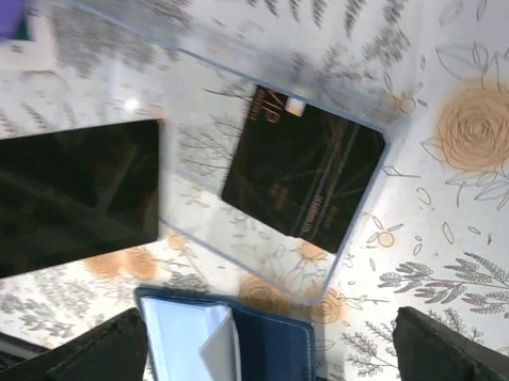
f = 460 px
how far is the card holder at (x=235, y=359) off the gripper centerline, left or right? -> Roughly 2.6 centimetres left.
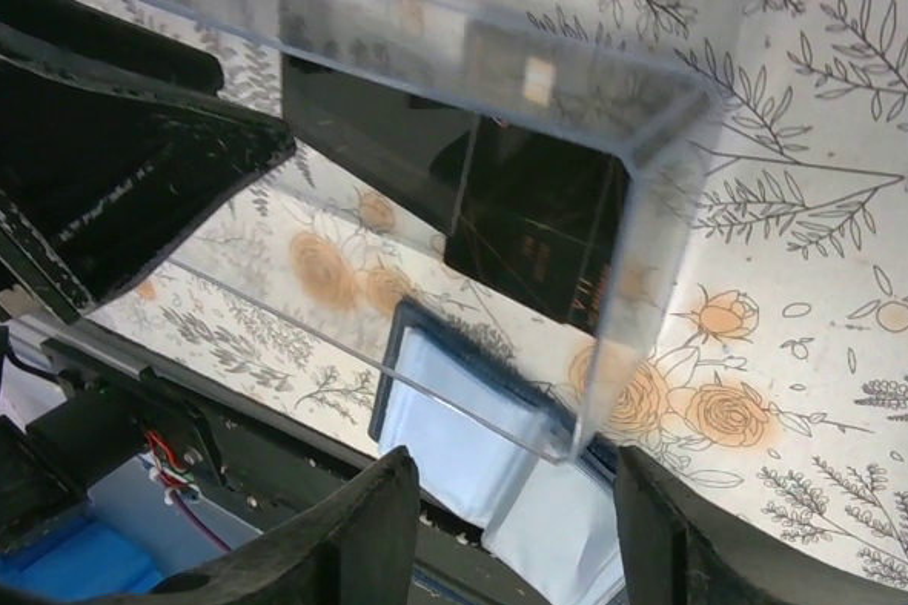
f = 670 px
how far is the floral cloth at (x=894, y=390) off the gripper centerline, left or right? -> Roughly 11.0 centimetres right.
